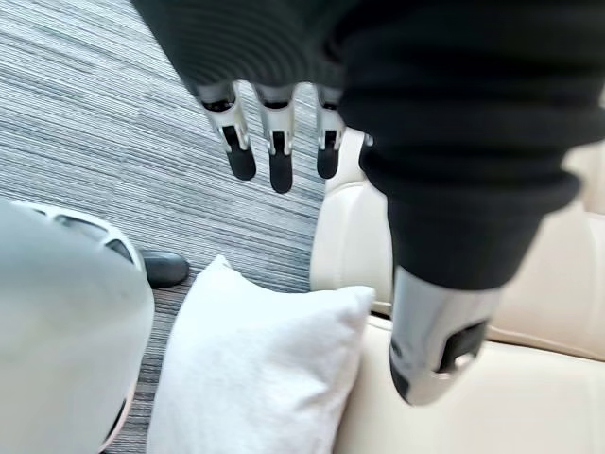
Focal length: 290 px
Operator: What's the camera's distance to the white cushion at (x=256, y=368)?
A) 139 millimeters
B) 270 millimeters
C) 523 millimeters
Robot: B
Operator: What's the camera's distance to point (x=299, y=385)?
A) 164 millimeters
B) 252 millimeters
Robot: B
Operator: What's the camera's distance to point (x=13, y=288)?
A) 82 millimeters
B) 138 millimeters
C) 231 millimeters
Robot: B
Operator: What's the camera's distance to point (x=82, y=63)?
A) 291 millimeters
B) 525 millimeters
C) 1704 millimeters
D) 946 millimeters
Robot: B
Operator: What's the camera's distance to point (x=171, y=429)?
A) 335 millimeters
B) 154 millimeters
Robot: A
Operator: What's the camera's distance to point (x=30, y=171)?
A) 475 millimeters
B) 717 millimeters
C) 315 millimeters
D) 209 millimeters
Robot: A
